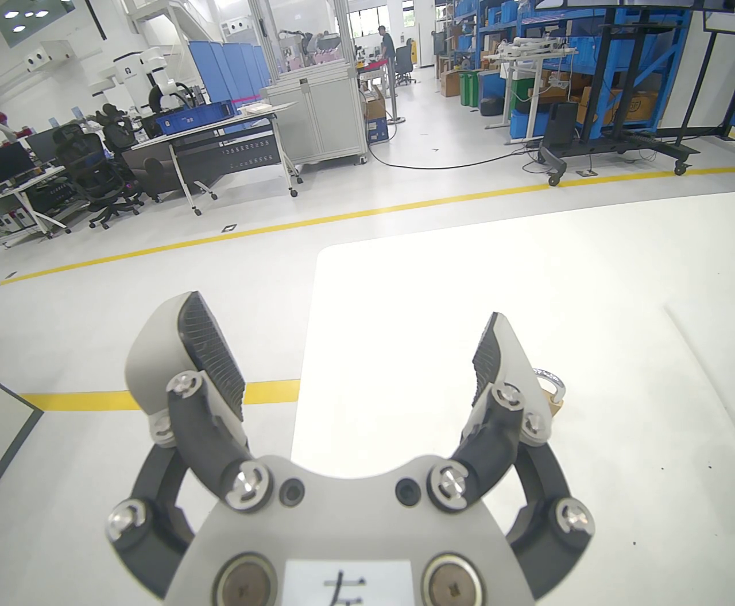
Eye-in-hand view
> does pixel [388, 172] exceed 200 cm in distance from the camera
Yep.
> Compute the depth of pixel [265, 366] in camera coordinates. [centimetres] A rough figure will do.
127 cm.
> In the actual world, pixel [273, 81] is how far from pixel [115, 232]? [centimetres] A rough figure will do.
236 cm.
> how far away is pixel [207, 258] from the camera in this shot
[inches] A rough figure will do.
82 in.
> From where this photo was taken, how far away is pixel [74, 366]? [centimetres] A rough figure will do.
151 cm.
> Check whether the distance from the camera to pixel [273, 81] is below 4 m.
Yep.
